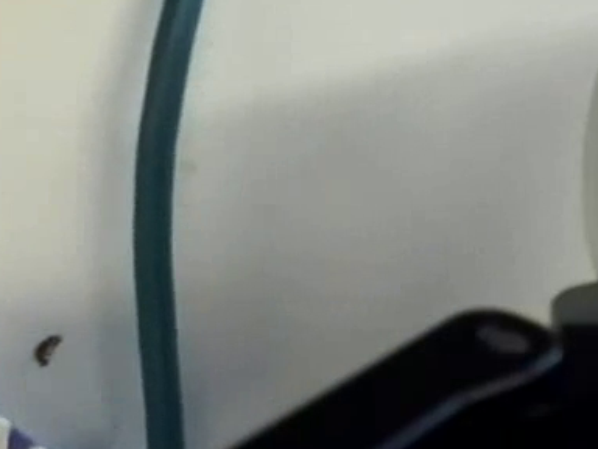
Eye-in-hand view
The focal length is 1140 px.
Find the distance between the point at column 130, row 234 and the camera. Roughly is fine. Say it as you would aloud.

Twenty-eight centimetres

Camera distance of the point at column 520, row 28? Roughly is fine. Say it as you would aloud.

Thirty-two centimetres

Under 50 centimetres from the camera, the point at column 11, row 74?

Yes

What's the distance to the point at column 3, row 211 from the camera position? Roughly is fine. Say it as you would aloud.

Twenty-seven centimetres

